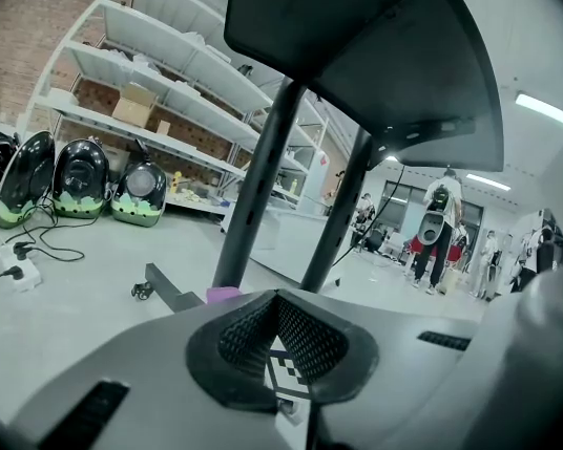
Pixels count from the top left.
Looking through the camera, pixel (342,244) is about 0.974 meters away.
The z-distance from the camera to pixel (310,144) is 2.267 meters.
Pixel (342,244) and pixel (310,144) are 1.889 meters apart.
